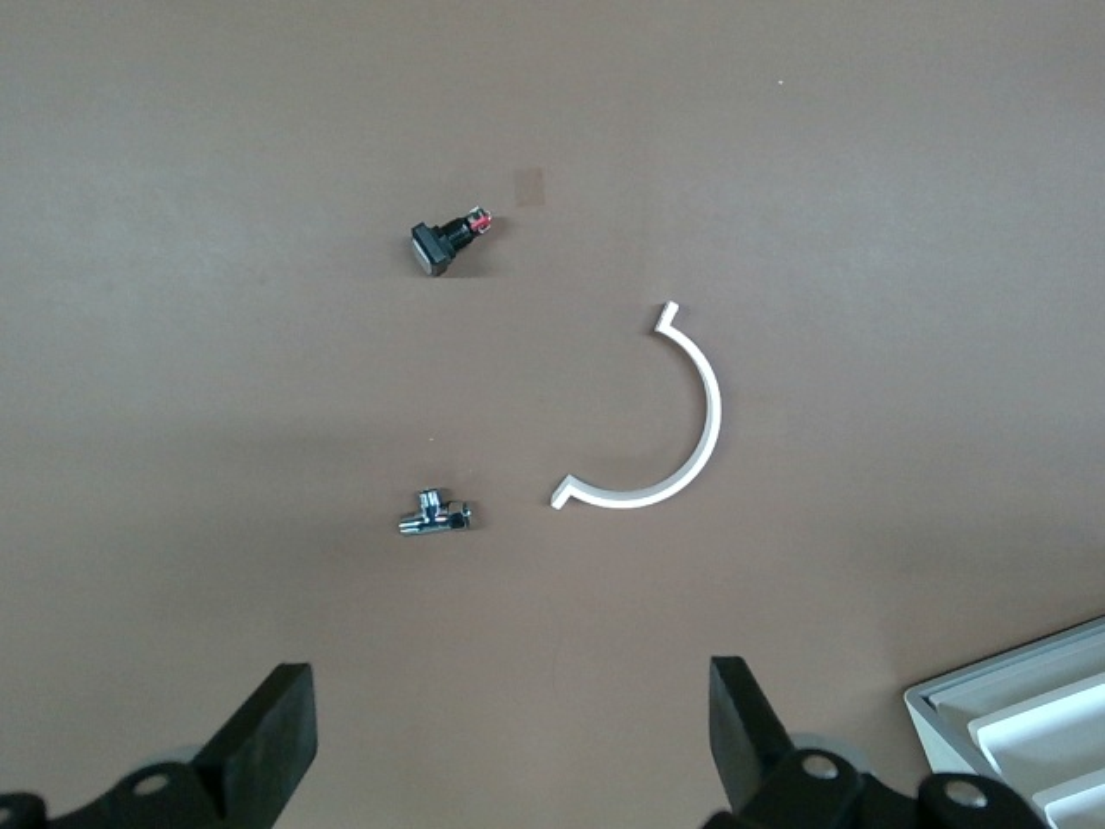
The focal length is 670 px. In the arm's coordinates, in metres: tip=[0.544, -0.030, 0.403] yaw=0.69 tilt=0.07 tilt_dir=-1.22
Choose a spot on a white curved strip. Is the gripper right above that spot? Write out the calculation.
White curved strip: at (574, 487)
Going straight down, the gripper lands at: (557, 420)
Error right in the image ≈ 0.013 m
Error up in the image ≈ -0.055 m
Image right, in the arm's axes = (cos(yaw), sin(yaw)) = (cos(0.69), sin(0.69)) = (0.771, 0.637)
Image up, in the arm's axes = (-sin(yaw), cos(yaw)) = (-0.637, 0.771)
Move = error right × image right + error up × image up = 0.013 × (0.771, 0.637) + (-0.055) × (-0.637, 0.771) = (0.045, -0.034) m
New position = tip + move = (0.544, -0.030) + (0.045, -0.034) = (0.589, -0.064) m
Length of the move = √(0.045² + (-0.034)²) = 0.056 m
Lined up (within 0.02 m)? 0.056 ≥ 0.02, so no
